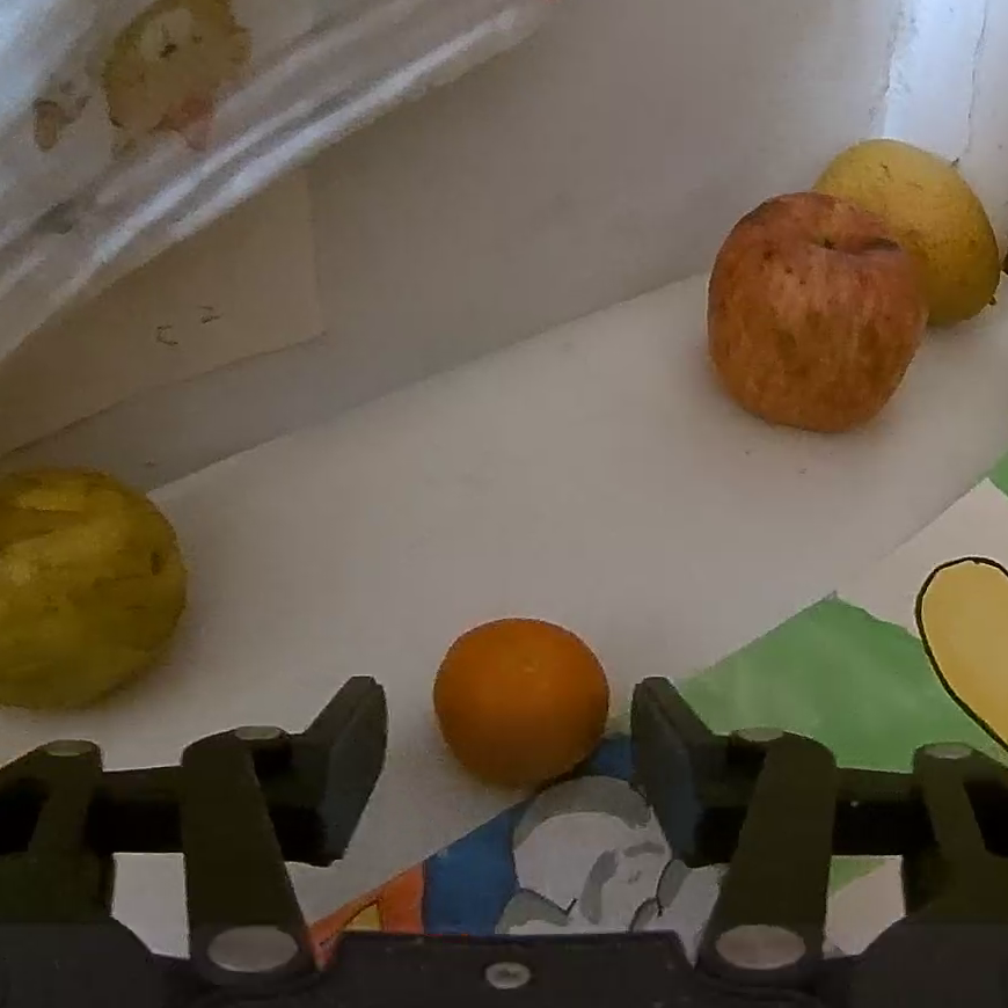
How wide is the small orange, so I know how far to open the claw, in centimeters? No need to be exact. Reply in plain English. The physical width of the small orange comes out to 3 cm.
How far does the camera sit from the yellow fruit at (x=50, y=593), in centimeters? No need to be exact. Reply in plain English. From the look of it, the yellow fruit at (x=50, y=593) is 15 cm from the camera.
